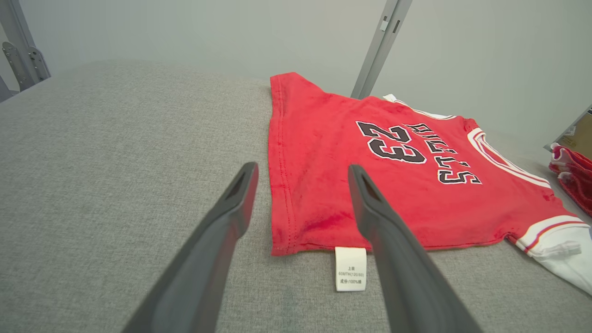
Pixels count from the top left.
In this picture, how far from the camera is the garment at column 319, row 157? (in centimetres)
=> 24.6cm.
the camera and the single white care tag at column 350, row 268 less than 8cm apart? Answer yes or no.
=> No.
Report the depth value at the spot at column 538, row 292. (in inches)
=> 7.6in.
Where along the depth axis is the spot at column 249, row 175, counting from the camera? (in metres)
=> 0.096m.
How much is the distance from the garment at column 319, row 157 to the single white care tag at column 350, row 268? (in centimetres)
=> 11.5cm.
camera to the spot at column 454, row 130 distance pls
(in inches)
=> 15.8in.
